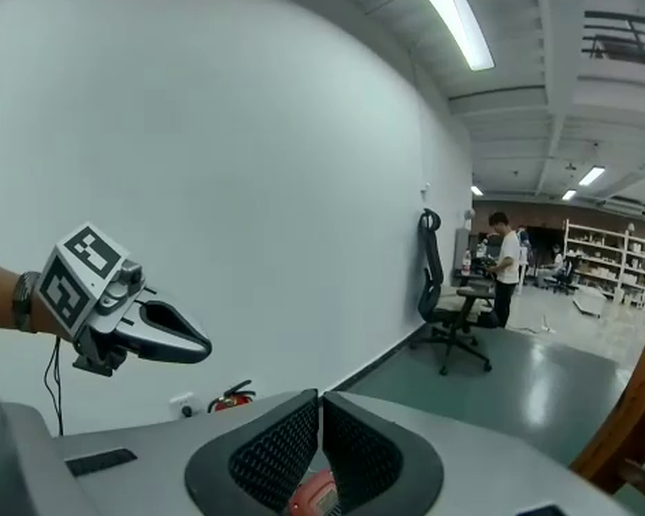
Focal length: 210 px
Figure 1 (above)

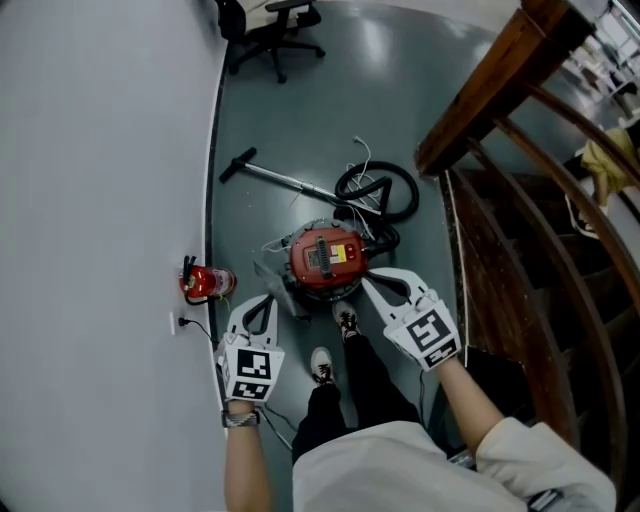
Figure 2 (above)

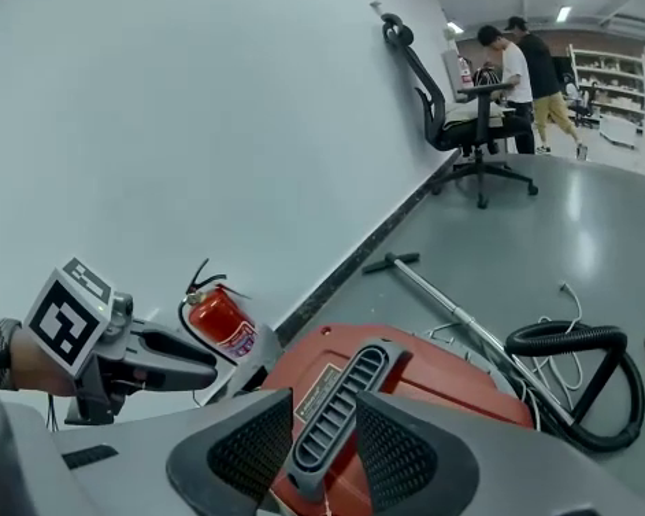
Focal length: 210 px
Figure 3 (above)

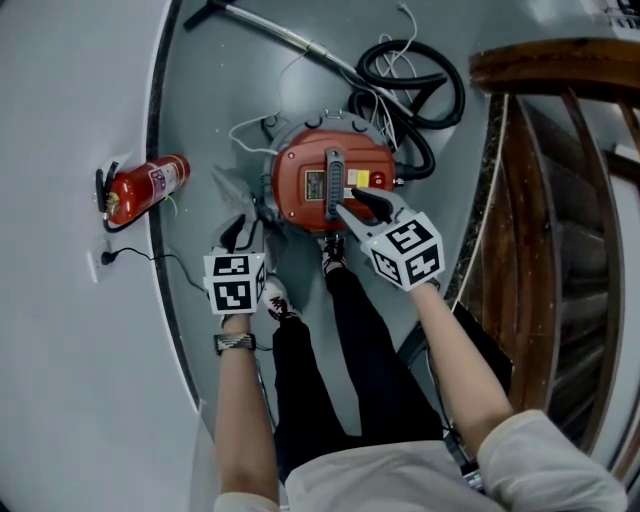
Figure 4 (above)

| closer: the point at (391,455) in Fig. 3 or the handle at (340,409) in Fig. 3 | The point at (391,455) in Fig. 3. |
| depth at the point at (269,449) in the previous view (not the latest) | 73 millimeters. |
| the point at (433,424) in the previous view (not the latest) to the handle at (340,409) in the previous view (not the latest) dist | 79 millimeters. |
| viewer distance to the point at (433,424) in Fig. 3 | 58 millimeters. |
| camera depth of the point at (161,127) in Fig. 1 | 476 millimeters. |
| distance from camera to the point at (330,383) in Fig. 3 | 175 millimeters. |
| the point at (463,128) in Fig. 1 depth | 2367 millimeters. |
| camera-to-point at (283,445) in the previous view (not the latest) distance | 82 millimeters. |
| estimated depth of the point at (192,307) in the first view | 584 millimeters. |
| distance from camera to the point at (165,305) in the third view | 505 millimeters. |
